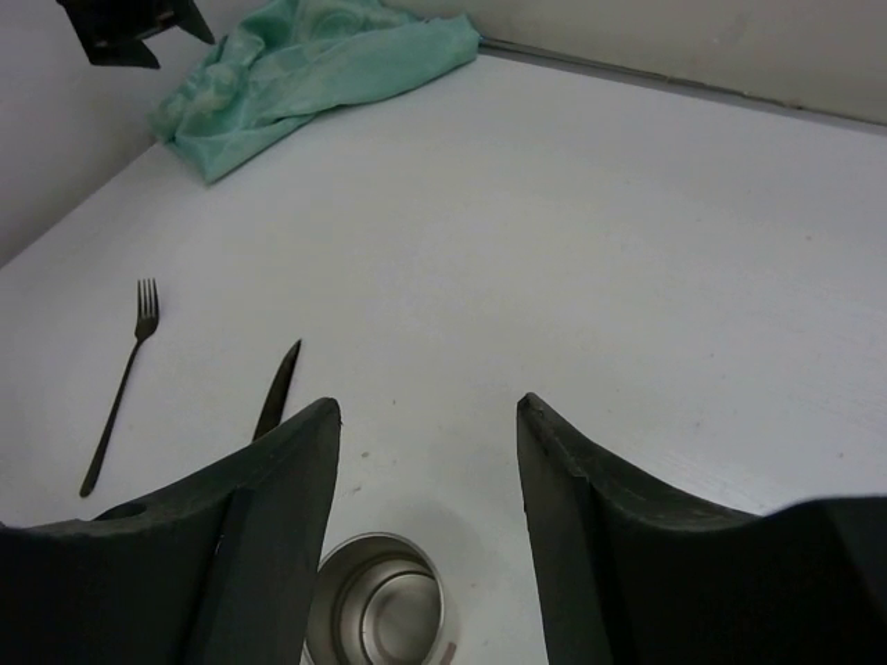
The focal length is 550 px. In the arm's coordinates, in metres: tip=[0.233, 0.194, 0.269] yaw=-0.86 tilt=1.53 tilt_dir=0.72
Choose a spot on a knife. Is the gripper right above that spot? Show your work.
Knife: at (272, 412)
Where the gripper would land: (514, 602)
Error right in the picture ≈ -0.186 m
Error up in the picture ≈ 0.149 m
Picture right, in the arm's axes = (cos(yaw), sin(yaw)) = (cos(-0.86), sin(-0.86)) = (0.652, -0.758)
Picture up, in the arm's axes = (-sin(yaw), cos(yaw)) = (0.758, 0.652)
Move = error right * picture right + error up * picture up = -0.186 * (0.652, -0.758) + 0.149 * (0.758, 0.652) = (-0.008, 0.238) m
Target = tip + move = (0.233, 0.194) + (-0.008, 0.238) = (0.225, 0.432) m
Distance to move = sqrt((-0.008)^2 + 0.238^2) = 0.238 m
Lined up (within 0.02 m)? 0.238 >= 0.02, so no
